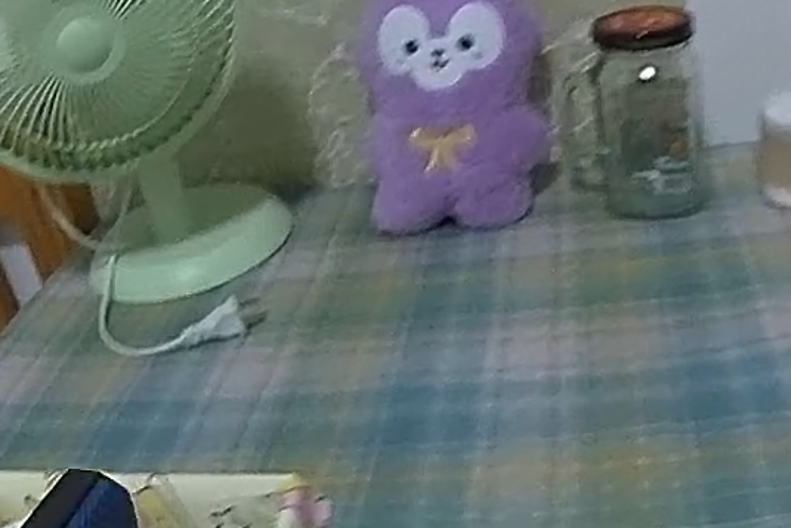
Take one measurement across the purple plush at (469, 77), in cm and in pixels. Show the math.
Real size ≈ 12.0 cm
Endpoints: (368, 89), (531, 71)
Apparent size = √((531 - 368)² + (89 - 71)²) = 164 px
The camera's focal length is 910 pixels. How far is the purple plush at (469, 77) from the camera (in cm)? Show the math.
Depth = focal length × real size / apparent size = 910 × 12.0 / 164 = 66.6 cm
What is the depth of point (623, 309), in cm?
55.0
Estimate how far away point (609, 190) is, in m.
0.659
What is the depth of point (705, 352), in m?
0.498
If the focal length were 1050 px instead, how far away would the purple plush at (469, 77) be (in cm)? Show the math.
Depth = focal length × real size / apparent size = 1050 × 12.0 / 164 = 76.8 cm
